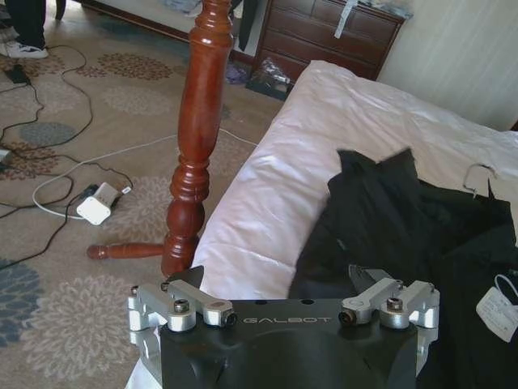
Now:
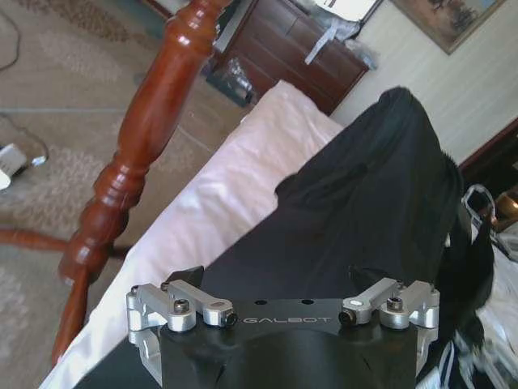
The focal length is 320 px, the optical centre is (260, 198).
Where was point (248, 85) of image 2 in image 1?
[285, 79]
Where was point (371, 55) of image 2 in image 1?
[402, 5]
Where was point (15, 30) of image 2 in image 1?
[86, 96]
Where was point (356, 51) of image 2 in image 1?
[385, 7]
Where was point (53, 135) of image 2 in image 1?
[132, 169]
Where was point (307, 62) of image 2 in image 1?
[338, 36]
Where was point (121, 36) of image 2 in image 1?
[164, 73]
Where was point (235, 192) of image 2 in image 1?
[285, 159]
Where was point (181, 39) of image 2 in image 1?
[204, 41]
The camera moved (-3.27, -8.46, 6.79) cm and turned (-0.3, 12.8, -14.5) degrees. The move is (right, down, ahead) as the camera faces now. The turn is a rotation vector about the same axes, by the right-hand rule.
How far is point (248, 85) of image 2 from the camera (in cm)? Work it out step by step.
In image 1: (285, 79)
Lens distortion: small
Without the rotation = (285, 79) rotated by (0.3, -12.8, 14.5) degrees = (243, 78)
Shift in y = 78 − 85 = -7 px, too small to triangulate
Depth by eye ≈ 303.1 cm
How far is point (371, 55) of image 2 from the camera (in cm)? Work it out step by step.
In image 1: (402, 5)
Lens distortion: small
Without the rotation = (402, 5) rotated by (0.3, -12.8, 14.5) degrees = (363, 49)
Shift in x = 363 − 371 = -8 px, too small to triangulate
Depth by eye ≈ 283.8 cm
